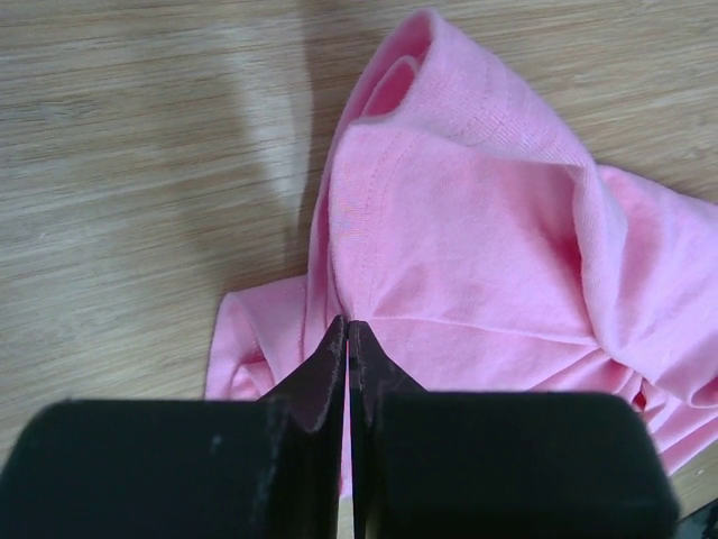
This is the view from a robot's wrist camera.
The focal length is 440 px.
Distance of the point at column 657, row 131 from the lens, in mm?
196 millimetres.
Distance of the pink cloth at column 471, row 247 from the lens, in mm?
172 millimetres.
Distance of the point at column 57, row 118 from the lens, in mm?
111 millimetres.
